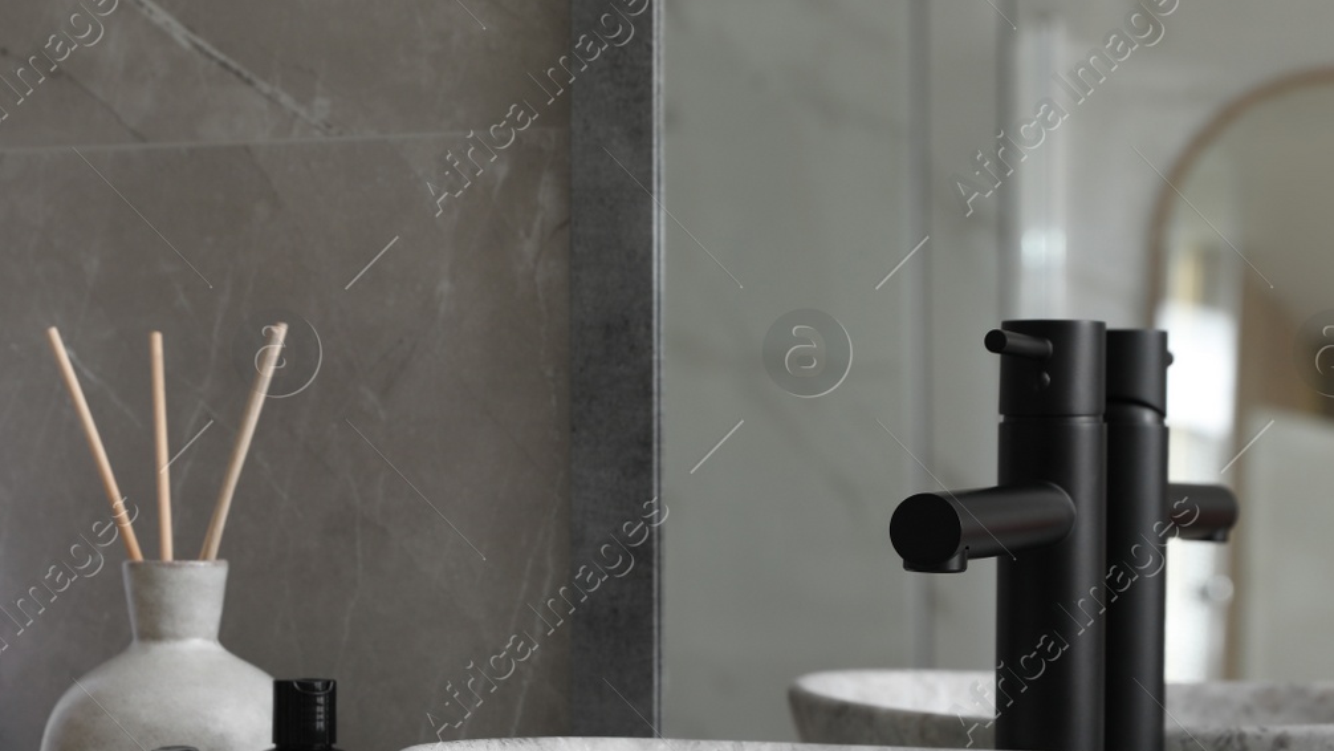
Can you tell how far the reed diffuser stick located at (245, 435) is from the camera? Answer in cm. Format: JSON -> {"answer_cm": 129}
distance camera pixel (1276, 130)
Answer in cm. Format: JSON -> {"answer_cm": 121}
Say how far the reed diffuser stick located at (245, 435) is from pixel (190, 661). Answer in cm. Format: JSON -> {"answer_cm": 11}
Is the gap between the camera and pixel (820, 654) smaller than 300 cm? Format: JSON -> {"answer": true}
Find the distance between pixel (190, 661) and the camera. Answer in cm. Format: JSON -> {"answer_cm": 125}
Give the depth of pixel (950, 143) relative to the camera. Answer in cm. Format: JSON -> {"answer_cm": 124}
